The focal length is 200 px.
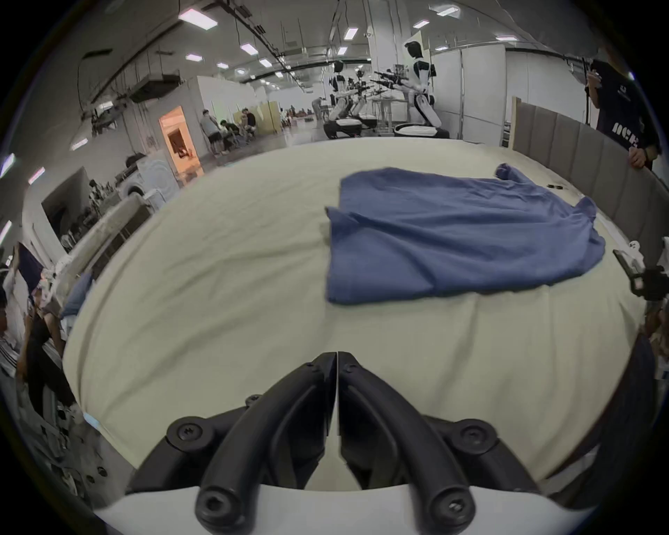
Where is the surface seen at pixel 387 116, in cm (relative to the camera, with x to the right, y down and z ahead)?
(112.9, -327.6, 333.3)

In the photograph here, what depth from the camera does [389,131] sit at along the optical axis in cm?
338.7

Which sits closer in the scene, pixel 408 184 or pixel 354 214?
pixel 354 214

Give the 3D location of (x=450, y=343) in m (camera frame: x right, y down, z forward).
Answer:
(0.101, 0.065, 0.147)

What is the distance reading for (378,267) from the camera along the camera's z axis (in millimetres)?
214

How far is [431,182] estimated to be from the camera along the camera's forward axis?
0.35m

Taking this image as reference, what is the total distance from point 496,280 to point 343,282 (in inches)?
6.90

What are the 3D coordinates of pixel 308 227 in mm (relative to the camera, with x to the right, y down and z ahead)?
(-39, -61, 292)

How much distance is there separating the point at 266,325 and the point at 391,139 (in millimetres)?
957

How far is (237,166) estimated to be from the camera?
2.543 feet

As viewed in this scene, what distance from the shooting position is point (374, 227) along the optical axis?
0.862 feet

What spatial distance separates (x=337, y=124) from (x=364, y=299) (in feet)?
12.58

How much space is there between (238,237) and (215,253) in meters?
0.05

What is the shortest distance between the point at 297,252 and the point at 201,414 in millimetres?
216

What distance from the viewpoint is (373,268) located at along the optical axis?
21.4 centimetres

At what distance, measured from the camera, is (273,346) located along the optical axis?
0.17 metres

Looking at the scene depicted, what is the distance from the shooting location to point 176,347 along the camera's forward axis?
0.17m

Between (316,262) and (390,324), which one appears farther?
(316,262)

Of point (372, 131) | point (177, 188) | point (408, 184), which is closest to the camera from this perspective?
point (408, 184)

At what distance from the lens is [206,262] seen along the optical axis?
0.894 feet

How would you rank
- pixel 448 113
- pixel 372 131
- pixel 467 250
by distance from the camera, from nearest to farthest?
1. pixel 467 250
2. pixel 448 113
3. pixel 372 131

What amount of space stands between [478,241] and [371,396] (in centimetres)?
25.5

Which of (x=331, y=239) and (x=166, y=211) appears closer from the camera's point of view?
(x=331, y=239)
